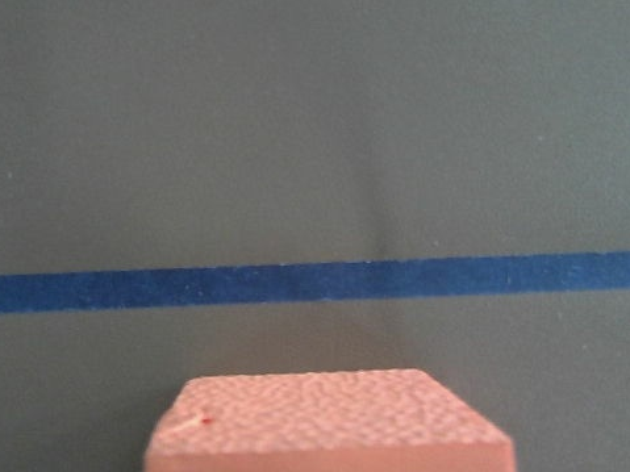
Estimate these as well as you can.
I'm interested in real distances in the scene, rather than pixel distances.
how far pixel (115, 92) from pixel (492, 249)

approximately 109 mm

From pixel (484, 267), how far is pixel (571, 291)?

approximately 24 mm

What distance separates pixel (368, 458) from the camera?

approximately 103 mm

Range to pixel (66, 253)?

approximately 156 mm

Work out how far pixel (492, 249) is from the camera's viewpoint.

approximately 165 mm

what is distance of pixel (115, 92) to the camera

approximately 159 mm

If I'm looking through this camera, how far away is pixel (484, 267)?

approximately 165 mm

